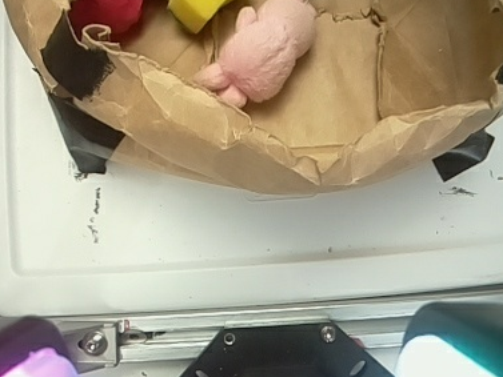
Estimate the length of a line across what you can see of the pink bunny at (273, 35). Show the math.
Real span: about 4.4 cm
Endpoints: (239, 12), (302, 56)
Span in pixels = sqrt((302 - 239)^2 + (56 - 12)^2) = 77 px
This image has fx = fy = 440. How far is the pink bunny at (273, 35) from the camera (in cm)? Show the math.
Distance from the camera = focal length * real span / span in pixels = 440 * 4.4 / 77 = 25.1 cm
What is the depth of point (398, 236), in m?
0.278
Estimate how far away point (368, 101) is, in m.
0.276
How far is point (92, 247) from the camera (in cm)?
28.3
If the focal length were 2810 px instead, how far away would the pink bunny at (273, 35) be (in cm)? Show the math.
Distance from the camera = focal length * real span / span in pixels = 2810 * 4.4 / 77 = 160.6 cm
